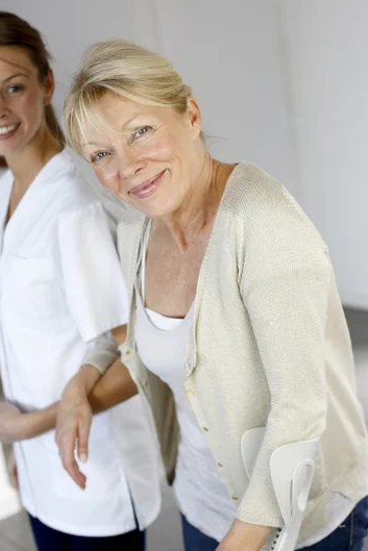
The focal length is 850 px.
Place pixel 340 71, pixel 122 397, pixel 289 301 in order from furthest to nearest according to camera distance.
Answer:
1. pixel 340 71
2. pixel 122 397
3. pixel 289 301

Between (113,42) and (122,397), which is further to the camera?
(122,397)

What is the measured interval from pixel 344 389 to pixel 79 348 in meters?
0.52

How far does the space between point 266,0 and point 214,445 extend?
54.1 inches

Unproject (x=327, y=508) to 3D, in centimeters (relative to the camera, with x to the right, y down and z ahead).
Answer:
(19, 30, 110)

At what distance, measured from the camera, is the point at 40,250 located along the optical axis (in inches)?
54.9

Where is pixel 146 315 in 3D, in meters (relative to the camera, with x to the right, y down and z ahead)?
(-0.05, 0.05, 1.16)

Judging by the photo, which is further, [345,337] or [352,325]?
[352,325]

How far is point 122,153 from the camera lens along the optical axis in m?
1.04

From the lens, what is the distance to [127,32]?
2441 mm

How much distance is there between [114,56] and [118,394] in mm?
590

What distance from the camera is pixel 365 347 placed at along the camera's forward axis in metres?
2.19

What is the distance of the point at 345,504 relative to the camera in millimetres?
1106

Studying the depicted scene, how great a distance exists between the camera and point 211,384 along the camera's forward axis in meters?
1.05

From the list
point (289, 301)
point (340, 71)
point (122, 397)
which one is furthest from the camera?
point (340, 71)

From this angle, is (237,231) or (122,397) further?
(122,397)

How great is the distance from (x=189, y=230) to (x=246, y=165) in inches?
5.1

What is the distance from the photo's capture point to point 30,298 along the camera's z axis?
4.60 feet

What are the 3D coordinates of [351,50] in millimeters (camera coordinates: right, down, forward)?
(387, -519, 1958)

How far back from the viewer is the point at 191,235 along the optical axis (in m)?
1.13

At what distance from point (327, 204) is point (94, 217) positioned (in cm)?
94

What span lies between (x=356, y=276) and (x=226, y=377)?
120cm

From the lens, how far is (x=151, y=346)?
1.13 meters
